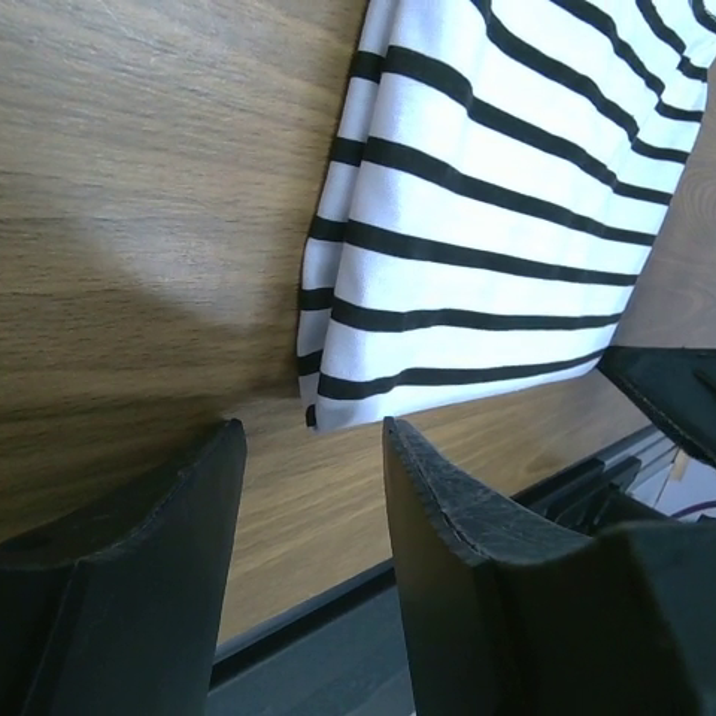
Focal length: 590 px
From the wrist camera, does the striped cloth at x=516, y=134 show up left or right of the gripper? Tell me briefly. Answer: Hmm, right.
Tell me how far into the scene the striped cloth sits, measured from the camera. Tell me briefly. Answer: Around 16.6 cm.
